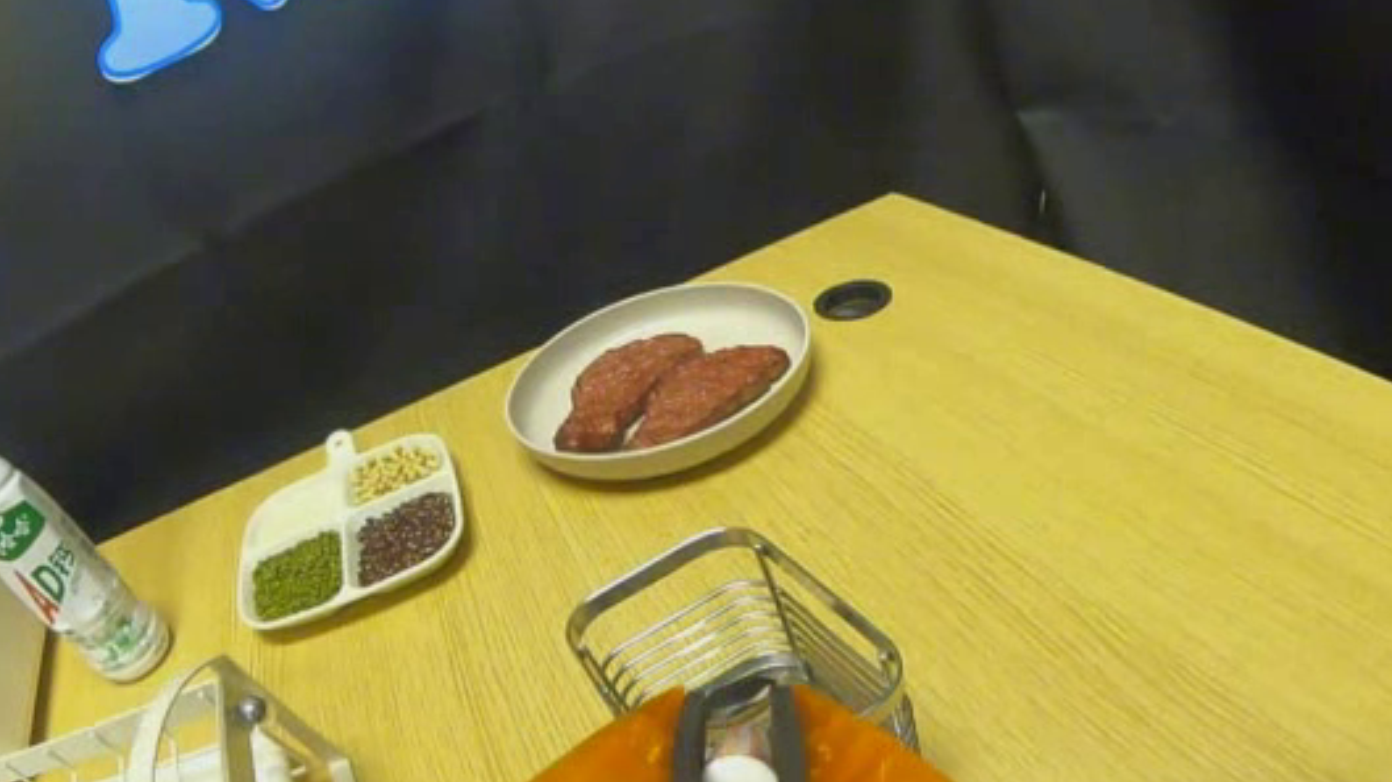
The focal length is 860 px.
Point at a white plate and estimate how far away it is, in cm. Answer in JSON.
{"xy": [719, 309], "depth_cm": 55.8}
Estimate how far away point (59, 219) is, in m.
0.53
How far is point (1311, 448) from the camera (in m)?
0.33
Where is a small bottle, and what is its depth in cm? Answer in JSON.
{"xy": [30, 541], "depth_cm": 31.6}
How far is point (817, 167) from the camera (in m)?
0.88
